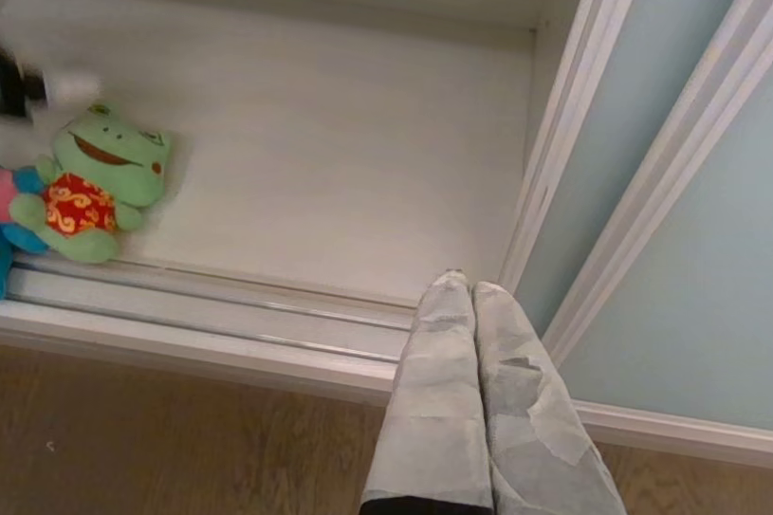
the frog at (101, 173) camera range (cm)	70.9
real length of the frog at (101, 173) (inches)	6.9
